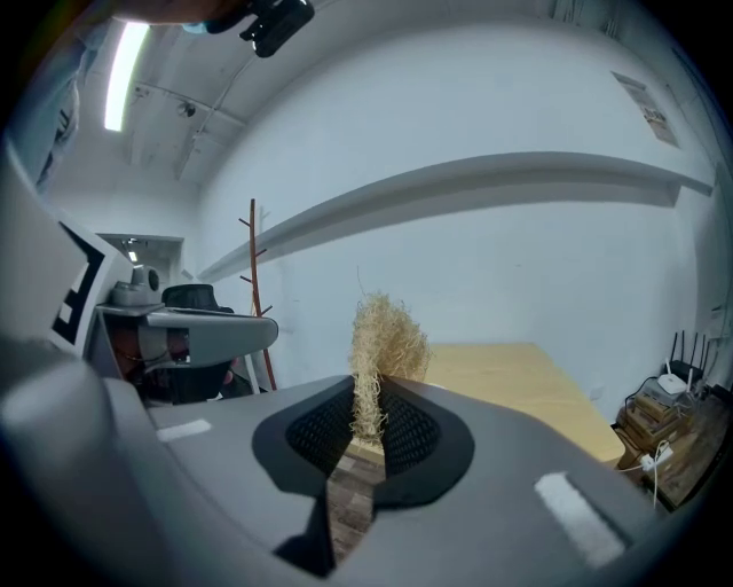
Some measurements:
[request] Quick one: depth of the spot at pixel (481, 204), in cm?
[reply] 57.7 cm.
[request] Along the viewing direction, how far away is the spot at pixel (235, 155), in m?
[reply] 1.279 m.
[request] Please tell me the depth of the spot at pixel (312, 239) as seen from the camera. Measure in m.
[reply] 1.009 m.
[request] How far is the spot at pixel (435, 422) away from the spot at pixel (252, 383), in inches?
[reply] 64.7 in.
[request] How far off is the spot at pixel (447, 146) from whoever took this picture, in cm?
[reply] 49.7 cm.
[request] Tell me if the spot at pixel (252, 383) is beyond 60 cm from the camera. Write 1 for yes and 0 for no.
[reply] 1
